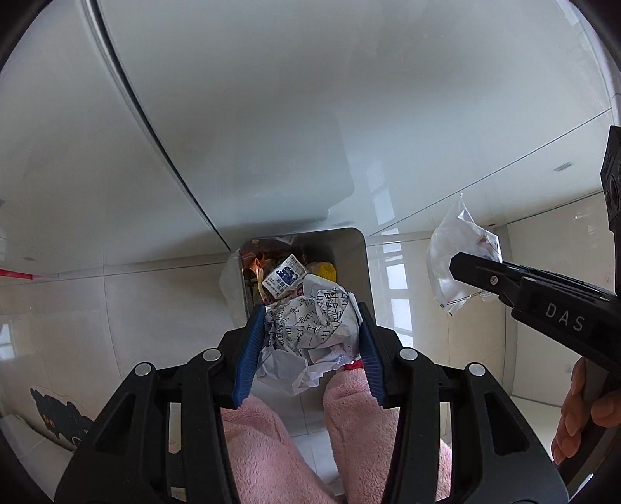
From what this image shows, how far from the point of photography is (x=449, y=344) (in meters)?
0.764

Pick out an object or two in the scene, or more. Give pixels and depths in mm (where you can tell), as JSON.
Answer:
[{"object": "clear plastic bag", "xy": [457, 232]}, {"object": "crumpled paper ball", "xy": [311, 325], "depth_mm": 97}]

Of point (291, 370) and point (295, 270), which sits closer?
point (291, 370)

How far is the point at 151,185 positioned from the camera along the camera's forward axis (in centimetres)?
17.6

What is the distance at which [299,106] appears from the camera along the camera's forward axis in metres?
0.121

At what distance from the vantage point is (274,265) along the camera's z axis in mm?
474

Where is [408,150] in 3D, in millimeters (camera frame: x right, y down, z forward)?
(87, -89, 189)

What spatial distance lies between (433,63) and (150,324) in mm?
783

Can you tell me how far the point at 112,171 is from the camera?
13.1cm

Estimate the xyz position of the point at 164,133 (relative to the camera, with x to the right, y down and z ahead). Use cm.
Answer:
(-9.1, -7.2, 11.5)

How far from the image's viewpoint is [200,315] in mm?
598

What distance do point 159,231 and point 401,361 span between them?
0.366m

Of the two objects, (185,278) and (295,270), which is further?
(185,278)

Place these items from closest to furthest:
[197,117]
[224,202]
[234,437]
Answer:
[197,117] → [224,202] → [234,437]

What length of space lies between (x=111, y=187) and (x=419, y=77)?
248 millimetres

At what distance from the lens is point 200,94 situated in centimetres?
9.4

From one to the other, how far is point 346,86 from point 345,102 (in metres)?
0.015

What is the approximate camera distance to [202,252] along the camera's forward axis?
1.798 feet
